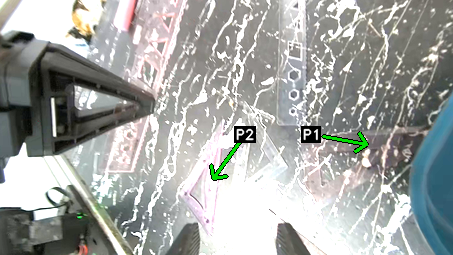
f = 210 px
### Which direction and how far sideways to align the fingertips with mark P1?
0.113 metres right

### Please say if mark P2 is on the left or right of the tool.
left

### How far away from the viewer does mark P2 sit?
~0.261 metres

